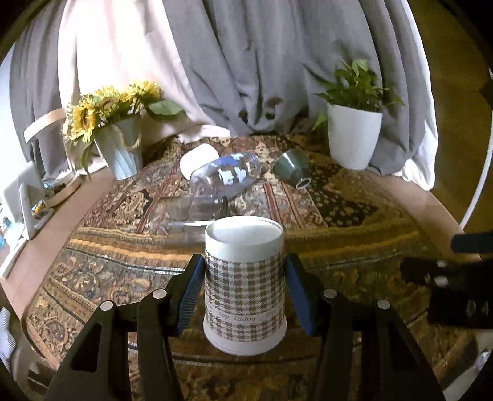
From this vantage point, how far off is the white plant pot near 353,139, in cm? 35.0 cm
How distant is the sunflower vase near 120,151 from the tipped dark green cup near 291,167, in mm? 420 mm
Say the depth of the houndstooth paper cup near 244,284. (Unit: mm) 99 mm
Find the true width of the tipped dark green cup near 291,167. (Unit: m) 0.069 m
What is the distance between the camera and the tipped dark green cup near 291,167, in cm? 32.0 cm
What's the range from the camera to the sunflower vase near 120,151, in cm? 39.9 cm
